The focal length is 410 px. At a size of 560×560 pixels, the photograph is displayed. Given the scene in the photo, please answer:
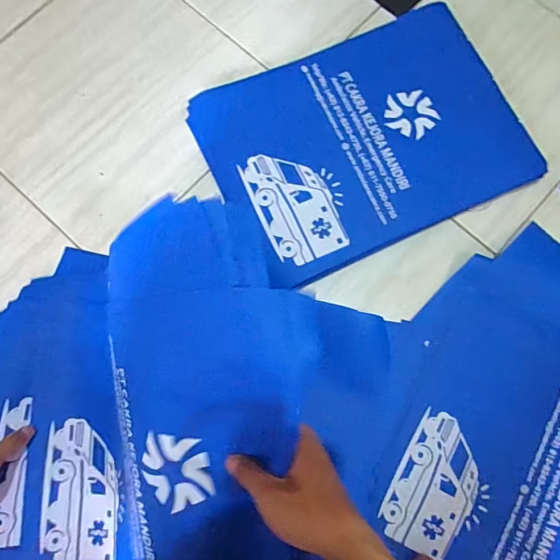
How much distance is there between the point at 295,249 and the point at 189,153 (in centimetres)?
23.1

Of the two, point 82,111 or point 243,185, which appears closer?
point 243,185

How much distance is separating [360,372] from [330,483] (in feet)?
0.836

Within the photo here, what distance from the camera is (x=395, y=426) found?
524mm

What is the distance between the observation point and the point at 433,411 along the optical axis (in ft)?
1.709

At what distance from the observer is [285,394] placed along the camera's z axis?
54.5cm

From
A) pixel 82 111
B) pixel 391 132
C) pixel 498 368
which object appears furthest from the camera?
pixel 82 111

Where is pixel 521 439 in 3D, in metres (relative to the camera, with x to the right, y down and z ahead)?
(0.319, 0.211, 0.510)

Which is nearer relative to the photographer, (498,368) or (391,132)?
(498,368)

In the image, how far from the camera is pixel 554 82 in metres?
0.651

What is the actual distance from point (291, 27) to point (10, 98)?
45.8 centimetres

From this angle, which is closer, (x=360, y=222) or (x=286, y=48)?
(x=360, y=222)

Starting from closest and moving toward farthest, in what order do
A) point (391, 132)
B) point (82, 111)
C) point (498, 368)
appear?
1. point (498, 368)
2. point (391, 132)
3. point (82, 111)

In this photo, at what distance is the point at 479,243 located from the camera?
579 millimetres

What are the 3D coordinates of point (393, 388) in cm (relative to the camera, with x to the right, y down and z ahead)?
(15.4, 14.7, 53.6)

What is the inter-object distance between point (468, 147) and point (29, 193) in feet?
2.122

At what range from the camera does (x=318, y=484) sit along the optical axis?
307 mm

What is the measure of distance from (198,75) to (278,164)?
22.0 centimetres

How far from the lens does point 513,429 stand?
20.16 inches

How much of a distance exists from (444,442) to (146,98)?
664mm

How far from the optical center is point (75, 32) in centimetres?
69.7

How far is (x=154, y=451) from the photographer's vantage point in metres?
0.373

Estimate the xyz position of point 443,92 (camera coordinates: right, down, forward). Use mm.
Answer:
(243, -274, 611)
